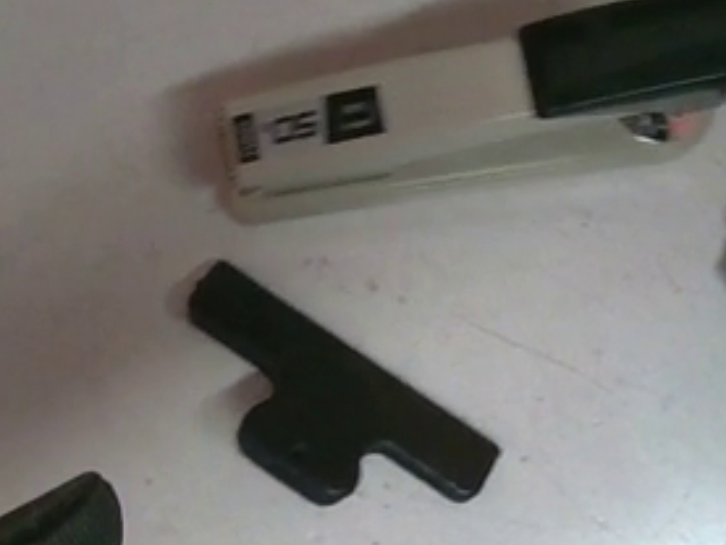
the depth at pixel [512, 318]?
[A] 0.31 meters [B] 0.54 meters
A
What's the length of the vector from pixel [627, 493] to pixel [279, 300]?
[A] 0.22 meters [B] 0.12 meters
B
Camera-to-pixel [627, 493] range?
[A] 0.19 meters [B] 0.31 meters
B
So which is further, pixel [30, 137] or pixel [724, 77]?
[A] pixel [30, 137] [B] pixel [724, 77]
A
How far does the camera sit from pixel [226, 286]?
[A] 0.30 meters [B] 0.15 meters
A
